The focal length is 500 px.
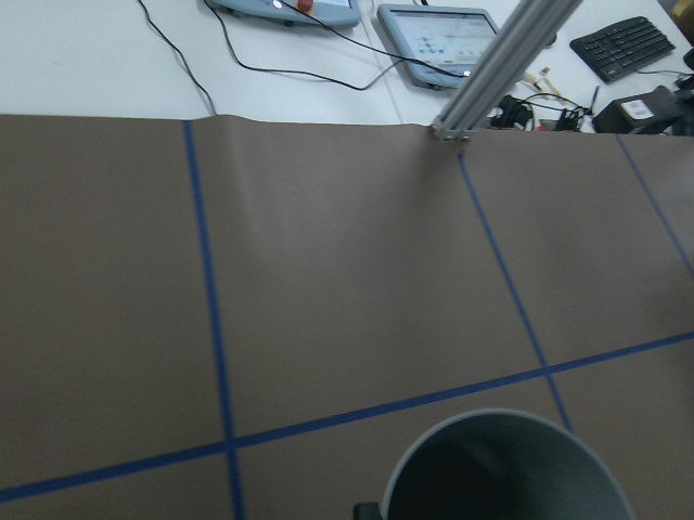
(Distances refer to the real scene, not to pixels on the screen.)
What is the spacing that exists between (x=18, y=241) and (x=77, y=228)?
0.05m

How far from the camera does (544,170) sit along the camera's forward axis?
837 millimetres

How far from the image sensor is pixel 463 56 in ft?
3.44

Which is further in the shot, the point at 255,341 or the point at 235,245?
the point at 235,245

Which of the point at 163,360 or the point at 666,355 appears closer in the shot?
the point at 163,360

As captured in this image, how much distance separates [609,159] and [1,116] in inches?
36.85

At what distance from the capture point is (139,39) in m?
0.80

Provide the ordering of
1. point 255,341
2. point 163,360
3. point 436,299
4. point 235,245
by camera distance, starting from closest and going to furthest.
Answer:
point 163,360, point 255,341, point 235,245, point 436,299

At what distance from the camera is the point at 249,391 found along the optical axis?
0.50 m

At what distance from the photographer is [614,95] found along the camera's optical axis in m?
1.25

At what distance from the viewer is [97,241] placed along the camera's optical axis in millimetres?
515

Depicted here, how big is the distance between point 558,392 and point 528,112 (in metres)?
0.64

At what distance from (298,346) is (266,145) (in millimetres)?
271

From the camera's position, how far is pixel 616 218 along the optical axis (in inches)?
33.36

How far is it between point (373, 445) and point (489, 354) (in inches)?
7.76

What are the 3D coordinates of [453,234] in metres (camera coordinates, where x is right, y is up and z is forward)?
(0.146, 0.039, 0.696)

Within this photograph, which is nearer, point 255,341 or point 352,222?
point 255,341

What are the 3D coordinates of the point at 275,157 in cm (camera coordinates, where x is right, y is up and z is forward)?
(-9.2, 13.6, 64.8)

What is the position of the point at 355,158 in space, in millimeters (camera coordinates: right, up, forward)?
(10, 144, 697)

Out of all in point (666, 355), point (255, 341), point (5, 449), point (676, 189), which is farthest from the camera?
point (676, 189)

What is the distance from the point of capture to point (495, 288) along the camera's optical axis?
0.68m

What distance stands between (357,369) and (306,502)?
0.14m

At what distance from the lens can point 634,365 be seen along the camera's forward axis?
703 millimetres
